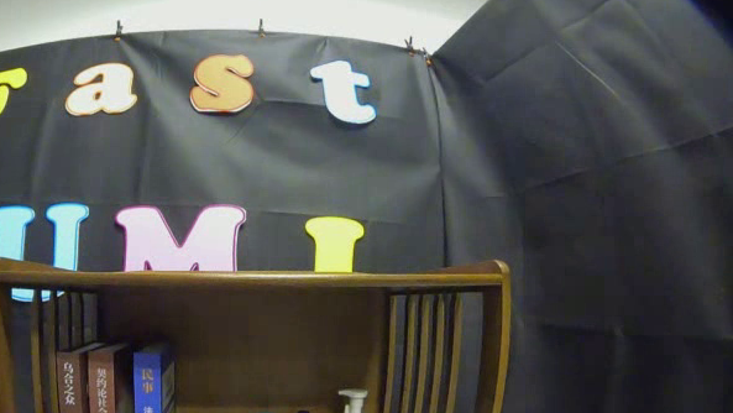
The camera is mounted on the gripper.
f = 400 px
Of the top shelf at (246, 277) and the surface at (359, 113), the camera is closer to the top shelf at (246, 277).
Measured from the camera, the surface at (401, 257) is 120 cm away.
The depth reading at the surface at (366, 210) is 122 cm.
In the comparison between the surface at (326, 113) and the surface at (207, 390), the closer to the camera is the surface at (207, 390).
